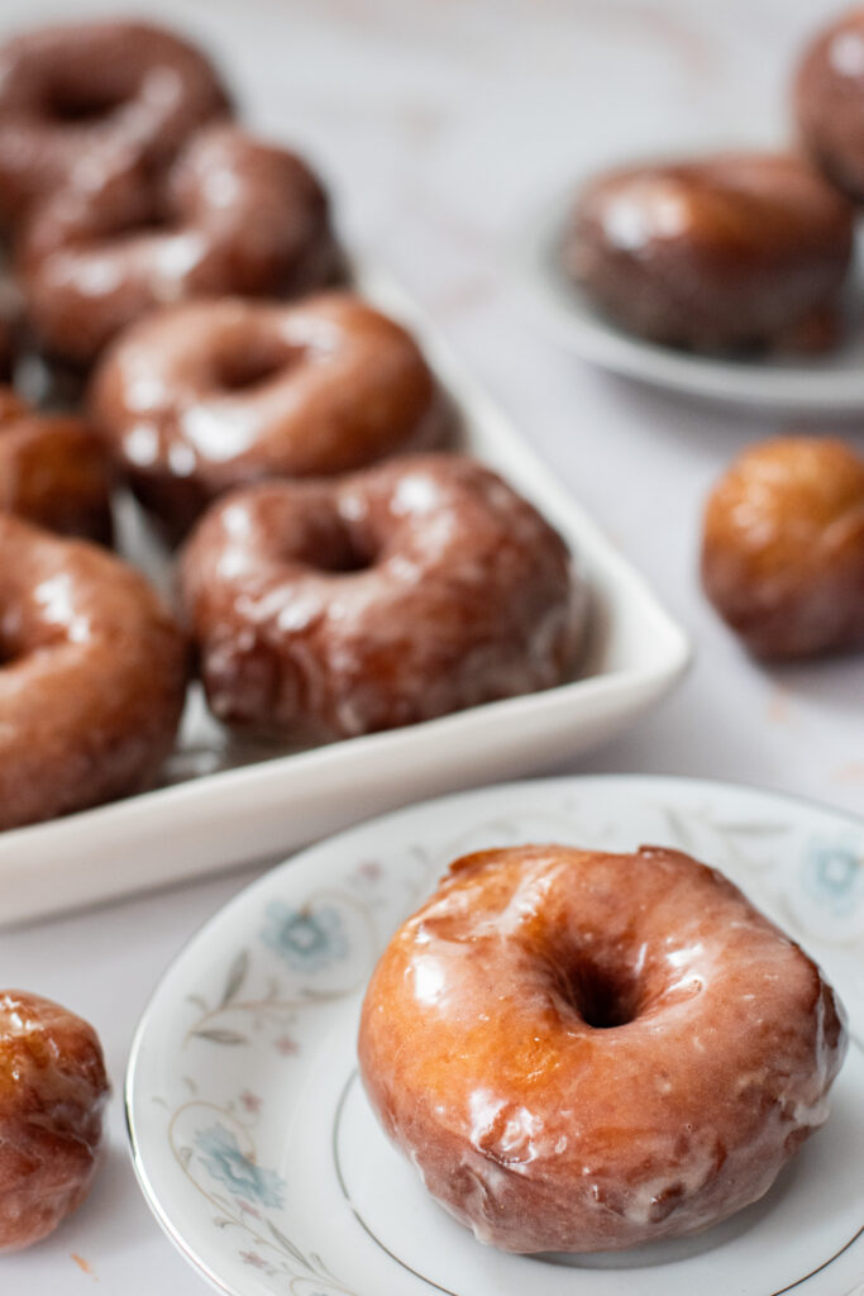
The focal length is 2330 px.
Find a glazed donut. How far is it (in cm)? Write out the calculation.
Pixel: (596, 1048)
Opposite edges: (363, 1033), (841, 1061)
Size in the image = √((841 − 363)² + (1061 − 1033)²) = 479 px
Real size ≈ 8.3 cm
Distance from the camera = focal length × real size / size in the image = 2330 × 8.3 / 479 = 40.4 cm
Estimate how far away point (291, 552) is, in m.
0.54
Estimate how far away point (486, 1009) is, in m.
0.41
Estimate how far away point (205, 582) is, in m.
0.54
